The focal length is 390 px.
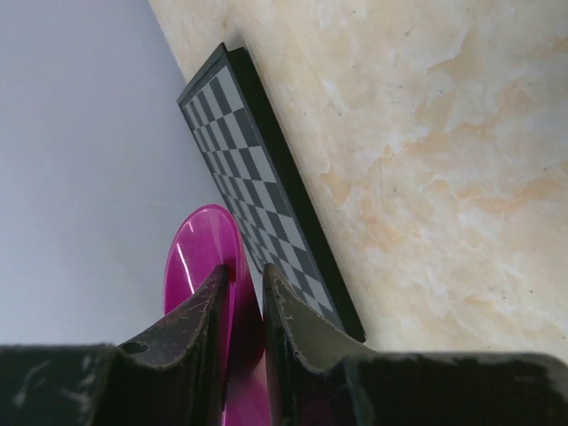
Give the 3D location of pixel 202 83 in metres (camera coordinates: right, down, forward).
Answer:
(-0.085, -0.135, 0.396)

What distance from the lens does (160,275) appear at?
624mm

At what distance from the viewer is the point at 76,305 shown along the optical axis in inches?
22.87

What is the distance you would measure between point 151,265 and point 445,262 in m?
0.505

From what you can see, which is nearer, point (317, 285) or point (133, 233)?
point (317, 285)

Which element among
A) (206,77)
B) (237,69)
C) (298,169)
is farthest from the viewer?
(206,77)

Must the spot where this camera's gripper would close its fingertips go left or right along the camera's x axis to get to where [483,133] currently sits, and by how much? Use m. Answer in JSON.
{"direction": "right", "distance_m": 0.093}

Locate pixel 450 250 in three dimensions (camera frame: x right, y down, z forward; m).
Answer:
(0.088, 0.020, 0.211)

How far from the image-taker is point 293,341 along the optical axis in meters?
0.076

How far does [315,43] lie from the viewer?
8.93 inches

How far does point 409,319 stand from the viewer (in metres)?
0.292

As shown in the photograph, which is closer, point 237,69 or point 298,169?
point 237,69

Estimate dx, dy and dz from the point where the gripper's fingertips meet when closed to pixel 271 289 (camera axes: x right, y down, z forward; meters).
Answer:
(0.010, 0.001, -0.036)

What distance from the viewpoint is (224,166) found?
487mm

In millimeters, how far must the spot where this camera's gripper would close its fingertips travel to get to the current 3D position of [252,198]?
296

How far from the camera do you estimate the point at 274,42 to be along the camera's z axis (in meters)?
0.267

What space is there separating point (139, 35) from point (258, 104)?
35.8cm

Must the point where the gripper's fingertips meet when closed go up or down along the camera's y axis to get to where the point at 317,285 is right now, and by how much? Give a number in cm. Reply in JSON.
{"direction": "down", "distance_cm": 5.1}

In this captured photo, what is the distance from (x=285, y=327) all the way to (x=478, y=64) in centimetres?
12.1

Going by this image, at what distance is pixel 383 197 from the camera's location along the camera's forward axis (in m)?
0.243

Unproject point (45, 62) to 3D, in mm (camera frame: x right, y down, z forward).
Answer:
(-339, -214, 521)

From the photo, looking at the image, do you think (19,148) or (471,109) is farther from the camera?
(19,148)

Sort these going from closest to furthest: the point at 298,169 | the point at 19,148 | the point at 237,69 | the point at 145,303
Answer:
1. the point at 237,69
2. the point at 298,169
3. the point at 19,148
4. the point at 145,303

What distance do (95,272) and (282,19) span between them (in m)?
0.502

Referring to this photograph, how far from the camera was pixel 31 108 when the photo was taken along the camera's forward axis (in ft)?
1.712

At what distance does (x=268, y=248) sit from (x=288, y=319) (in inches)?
16.10

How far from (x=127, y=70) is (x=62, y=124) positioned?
0.410 feet
